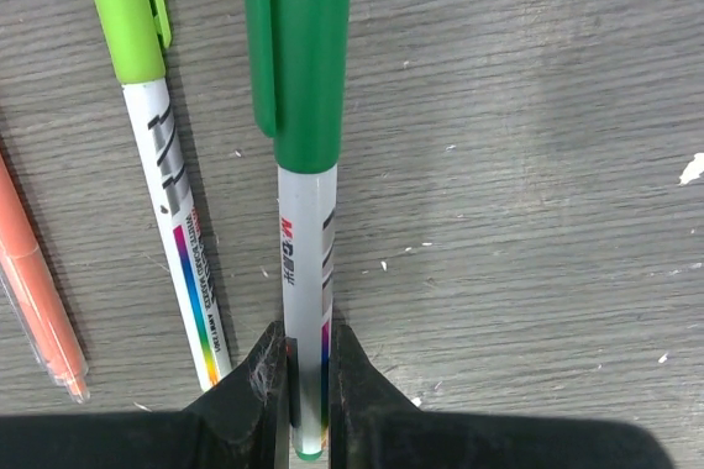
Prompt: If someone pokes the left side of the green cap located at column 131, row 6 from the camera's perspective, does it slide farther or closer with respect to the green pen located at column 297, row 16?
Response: Closer.

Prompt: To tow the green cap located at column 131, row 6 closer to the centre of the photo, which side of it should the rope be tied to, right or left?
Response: Right.

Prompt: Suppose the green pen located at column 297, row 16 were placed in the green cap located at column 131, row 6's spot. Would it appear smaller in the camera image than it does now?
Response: Yes.

